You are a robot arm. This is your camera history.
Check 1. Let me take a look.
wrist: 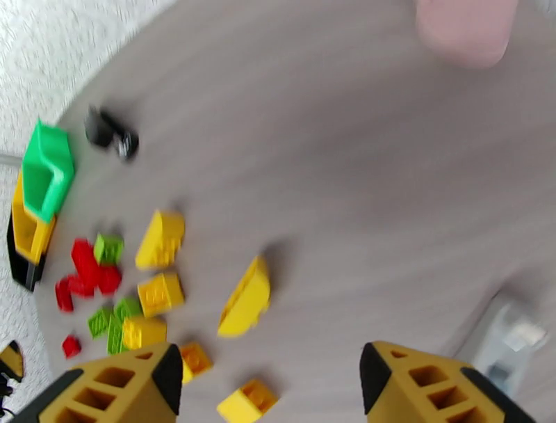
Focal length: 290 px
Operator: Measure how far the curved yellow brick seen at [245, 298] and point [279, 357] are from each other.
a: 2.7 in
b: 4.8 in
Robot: a
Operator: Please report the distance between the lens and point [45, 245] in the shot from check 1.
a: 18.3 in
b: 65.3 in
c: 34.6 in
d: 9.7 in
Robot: a
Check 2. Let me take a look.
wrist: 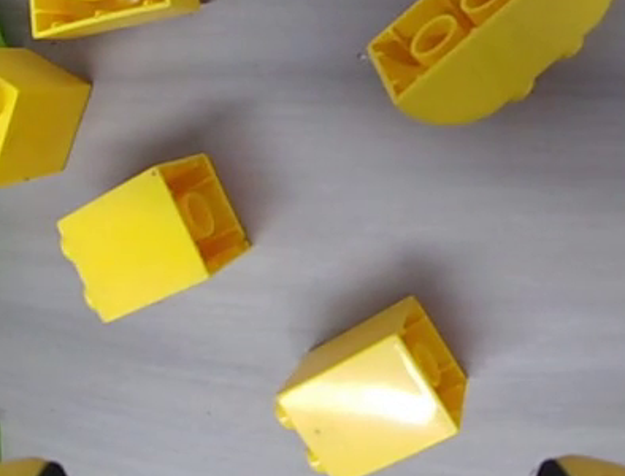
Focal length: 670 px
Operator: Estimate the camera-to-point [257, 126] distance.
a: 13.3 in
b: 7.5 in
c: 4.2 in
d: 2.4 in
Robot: b
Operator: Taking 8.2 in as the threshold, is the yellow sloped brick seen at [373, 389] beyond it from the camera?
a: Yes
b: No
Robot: b
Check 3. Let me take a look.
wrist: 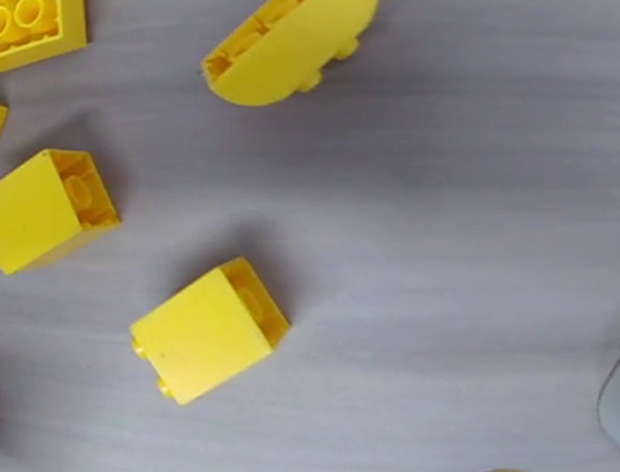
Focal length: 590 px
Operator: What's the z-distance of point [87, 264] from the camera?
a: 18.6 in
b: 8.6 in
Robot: b
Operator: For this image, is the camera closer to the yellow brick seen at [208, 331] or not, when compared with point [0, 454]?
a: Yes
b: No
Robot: a
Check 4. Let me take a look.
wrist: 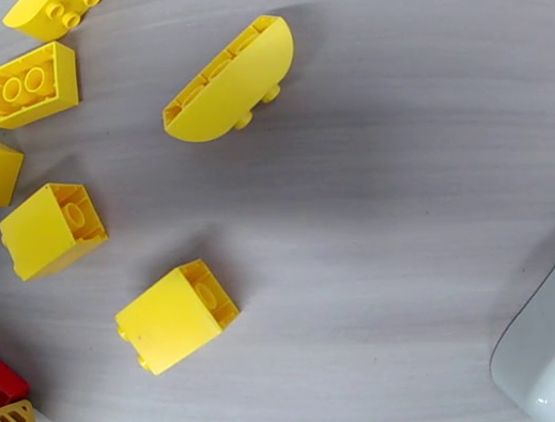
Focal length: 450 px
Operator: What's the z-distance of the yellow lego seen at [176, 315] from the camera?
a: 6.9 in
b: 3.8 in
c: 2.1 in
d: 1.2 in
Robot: a
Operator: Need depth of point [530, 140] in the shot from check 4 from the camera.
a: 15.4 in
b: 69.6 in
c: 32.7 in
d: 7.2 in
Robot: d
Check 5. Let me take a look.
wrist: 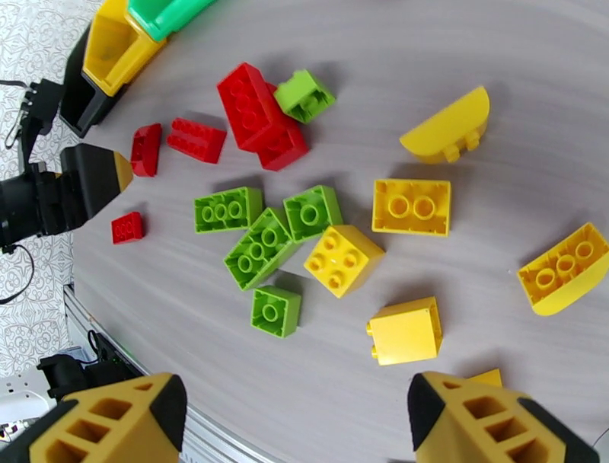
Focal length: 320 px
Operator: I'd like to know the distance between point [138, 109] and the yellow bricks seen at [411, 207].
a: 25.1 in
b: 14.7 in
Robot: b
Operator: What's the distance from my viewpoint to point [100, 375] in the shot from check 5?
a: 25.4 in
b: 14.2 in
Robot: b
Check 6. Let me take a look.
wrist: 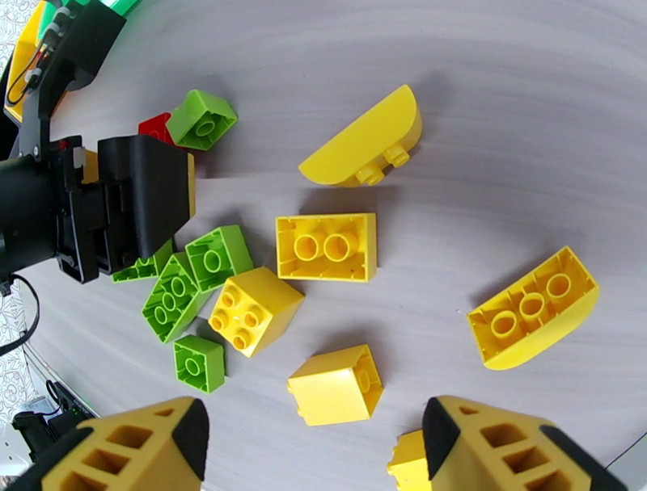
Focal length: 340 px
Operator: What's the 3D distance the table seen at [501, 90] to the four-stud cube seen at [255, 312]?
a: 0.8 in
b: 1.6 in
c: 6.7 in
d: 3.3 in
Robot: c
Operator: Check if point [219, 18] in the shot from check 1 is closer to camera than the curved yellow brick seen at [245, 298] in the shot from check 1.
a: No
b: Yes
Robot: a
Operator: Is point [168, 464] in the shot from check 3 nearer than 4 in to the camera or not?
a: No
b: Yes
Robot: a
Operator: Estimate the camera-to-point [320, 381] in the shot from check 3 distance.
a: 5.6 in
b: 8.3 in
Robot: b
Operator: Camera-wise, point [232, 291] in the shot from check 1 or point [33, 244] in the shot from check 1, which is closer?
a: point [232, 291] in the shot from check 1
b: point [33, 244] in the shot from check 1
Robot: a
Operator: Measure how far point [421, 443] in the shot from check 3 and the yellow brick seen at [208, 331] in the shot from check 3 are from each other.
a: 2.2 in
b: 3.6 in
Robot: b
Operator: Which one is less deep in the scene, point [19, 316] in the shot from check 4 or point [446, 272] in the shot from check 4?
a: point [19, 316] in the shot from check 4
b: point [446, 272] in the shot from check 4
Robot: b
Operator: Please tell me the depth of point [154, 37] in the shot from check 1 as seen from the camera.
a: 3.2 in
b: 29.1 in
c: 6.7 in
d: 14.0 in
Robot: d
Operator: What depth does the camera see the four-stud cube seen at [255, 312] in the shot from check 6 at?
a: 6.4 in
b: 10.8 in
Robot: a
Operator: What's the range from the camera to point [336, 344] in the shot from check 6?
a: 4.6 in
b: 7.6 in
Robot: b
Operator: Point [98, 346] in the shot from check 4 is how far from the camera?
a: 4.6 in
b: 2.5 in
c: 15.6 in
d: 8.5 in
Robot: d
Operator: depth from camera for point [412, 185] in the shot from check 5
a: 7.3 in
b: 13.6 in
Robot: a
